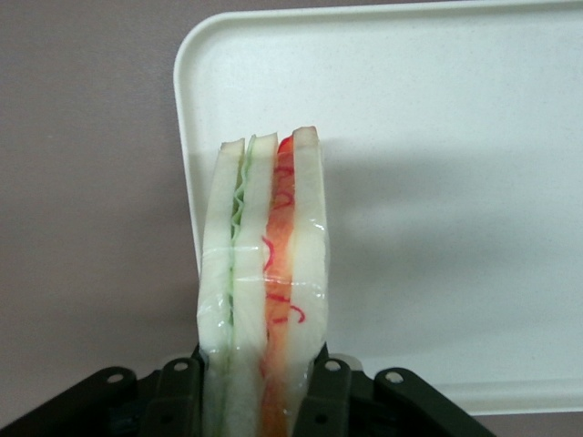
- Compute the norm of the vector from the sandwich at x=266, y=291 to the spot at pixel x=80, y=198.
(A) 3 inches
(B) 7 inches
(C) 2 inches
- B
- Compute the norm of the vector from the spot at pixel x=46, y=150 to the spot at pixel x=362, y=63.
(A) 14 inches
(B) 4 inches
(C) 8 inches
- C
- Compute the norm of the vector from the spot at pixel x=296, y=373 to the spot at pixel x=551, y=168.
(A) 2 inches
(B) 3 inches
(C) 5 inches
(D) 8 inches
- D
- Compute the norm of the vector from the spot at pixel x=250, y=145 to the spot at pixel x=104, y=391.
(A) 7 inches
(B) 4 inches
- B
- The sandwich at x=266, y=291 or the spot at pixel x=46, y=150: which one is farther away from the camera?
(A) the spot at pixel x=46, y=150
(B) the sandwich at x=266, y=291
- A
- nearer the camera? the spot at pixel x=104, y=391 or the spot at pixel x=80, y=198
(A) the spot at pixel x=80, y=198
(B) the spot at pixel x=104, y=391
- B
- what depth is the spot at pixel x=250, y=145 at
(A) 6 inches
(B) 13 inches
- A
